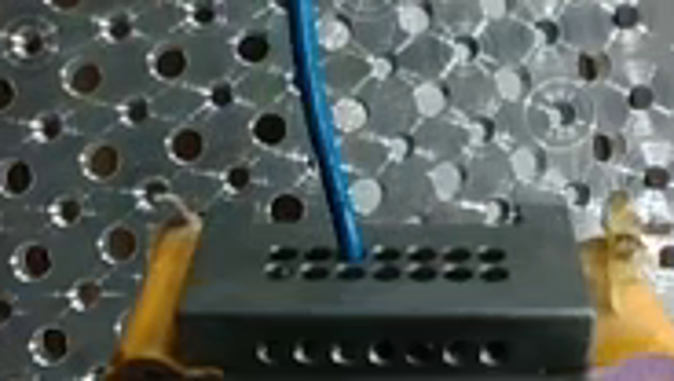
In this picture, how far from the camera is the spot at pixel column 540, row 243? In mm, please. 116mm
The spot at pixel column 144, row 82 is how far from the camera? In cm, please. 26.0cm
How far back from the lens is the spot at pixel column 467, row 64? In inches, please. 10.4in
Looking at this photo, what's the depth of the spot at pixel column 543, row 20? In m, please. 0.265m
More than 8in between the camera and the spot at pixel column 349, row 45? Yes
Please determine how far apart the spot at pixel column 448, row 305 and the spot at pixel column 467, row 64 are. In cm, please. 16.4cm
